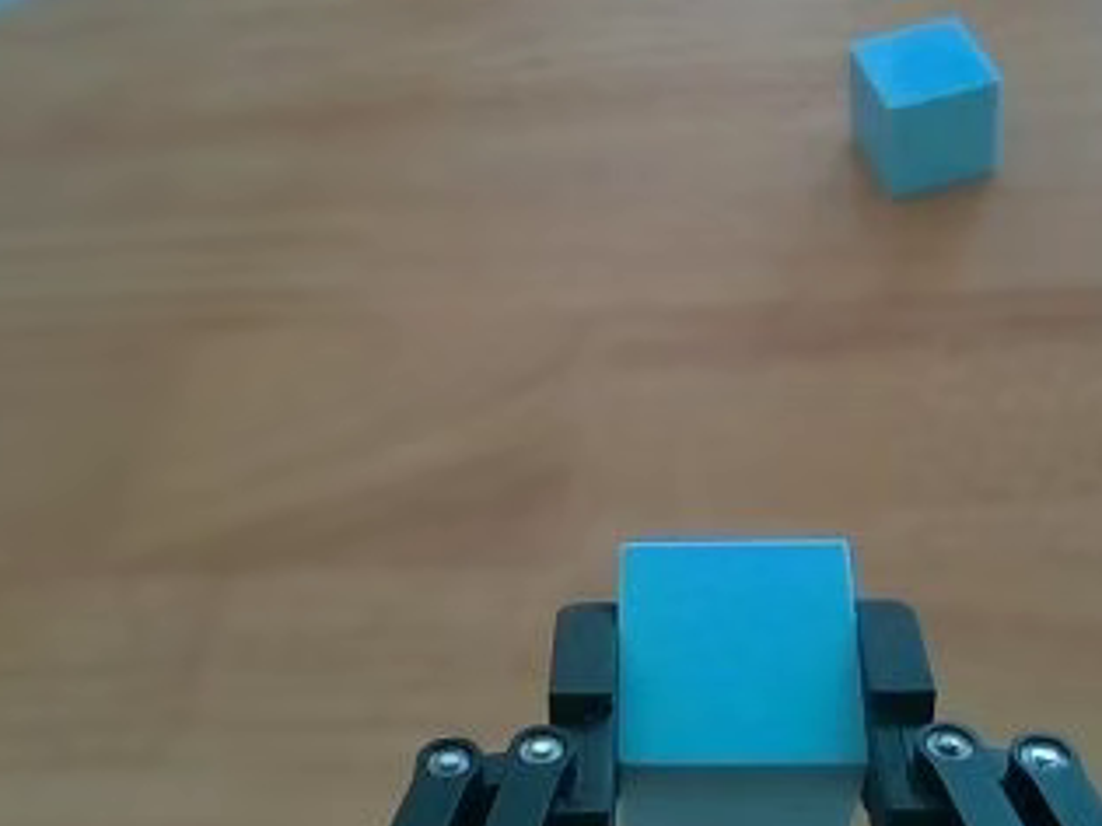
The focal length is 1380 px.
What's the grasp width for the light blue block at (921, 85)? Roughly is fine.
It measures about 4 centimetres.
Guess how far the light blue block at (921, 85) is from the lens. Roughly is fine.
Estimated at 34 centimetres.
